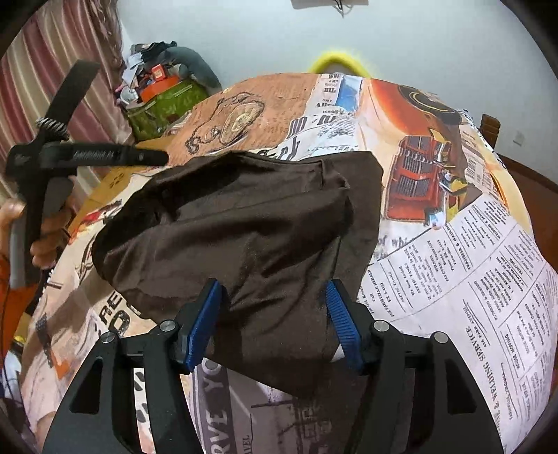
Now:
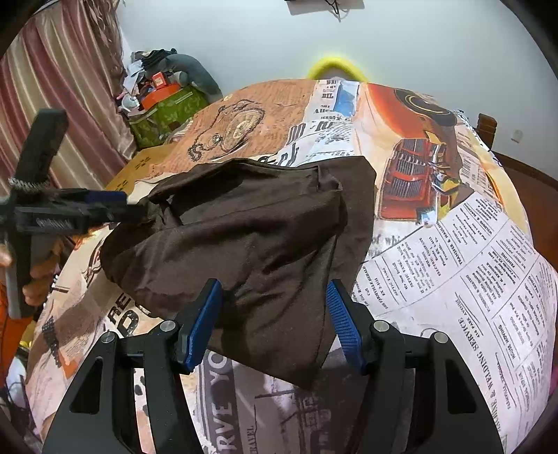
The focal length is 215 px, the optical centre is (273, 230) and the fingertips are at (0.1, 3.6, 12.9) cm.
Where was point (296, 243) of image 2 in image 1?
[299, 244]
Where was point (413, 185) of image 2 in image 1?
[421, 184]
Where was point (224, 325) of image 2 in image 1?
[217, 332]
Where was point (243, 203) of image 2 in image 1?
[242, 199]
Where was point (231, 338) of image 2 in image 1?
[227, 345]
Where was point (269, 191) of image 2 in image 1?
[270, 187]
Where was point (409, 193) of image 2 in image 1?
[417, 193]
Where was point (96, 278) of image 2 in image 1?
[88, 275]
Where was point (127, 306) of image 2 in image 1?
[118, 306]
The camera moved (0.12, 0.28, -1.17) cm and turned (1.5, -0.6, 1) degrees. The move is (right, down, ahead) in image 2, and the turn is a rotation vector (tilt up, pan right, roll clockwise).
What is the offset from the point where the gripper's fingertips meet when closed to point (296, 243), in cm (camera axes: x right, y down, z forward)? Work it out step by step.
Match in image 1: (299, 244)
Lens distortion: small
Corrected for the turn = (299, 244) rotated by (-1.5, 0.6, -1) degrees = (302, 249)
Disparity in x = 302 − 296 = 6 px, too small to triangulate
Depth by eye ≈ 14.0 cm
Right of the camera = (x − centre x) × depth ÷ focal length = (296 − 273) × 14.0 ÷ 215 = 1.5 cm
Down from the camera = (y − centre y) × depth ÷ focal length = (243 − 230) × 14.0 ÷ 215 = 0.8 cm
From the fingertips = (right, down, depth) − fingertips = (1.5, 0.8, 14.0) − (0.1, 3.6, 12.9) = (1.4, -2.8, 1.1) cm
Between the fingers? no
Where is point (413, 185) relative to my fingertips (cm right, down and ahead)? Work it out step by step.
Match in image 1: (421, 184)
Lens distortion: too large to triangulate
Depth by eye ≈ 15.9 cm
Right of the camera ≈ 12.6 cm
Down from the camera ≈ -4.0 cm
From the fingertips = (right, down, depth) − fingertips = (12.6, -4.0, 15.9) − (0.1, 3.6, 12.9) = (12.5, -7.6, 3.0) cm
Between the fingers? no
